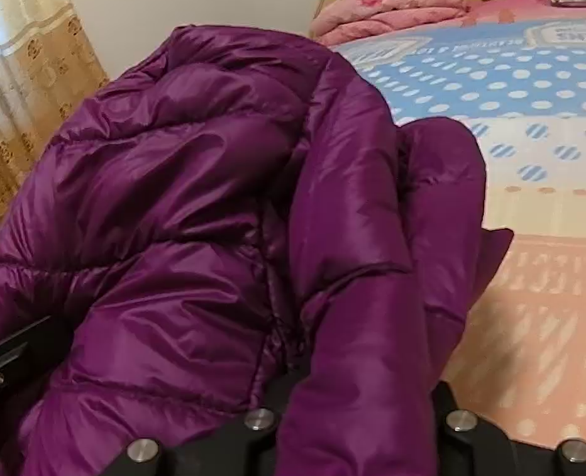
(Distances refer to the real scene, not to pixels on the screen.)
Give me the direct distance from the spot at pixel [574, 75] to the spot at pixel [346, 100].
The distance from the spot at pixel [574, 75] to the spot at pixel [346, 100] is 56.1 cm.
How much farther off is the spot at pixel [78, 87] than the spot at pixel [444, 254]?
The offset in depth of the spot at pixel [78, 87] relative to the spot at pixel [444, 254] is 133.8 cm.
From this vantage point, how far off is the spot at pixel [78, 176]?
From the lens, the spot at pixel [78, 176] is about 13.8 cm away.
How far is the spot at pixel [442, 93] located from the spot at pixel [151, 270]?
A straight line from the spot at pixel [442, 93] to the spot at pixel [151, 270] would be 56.3 cm long.
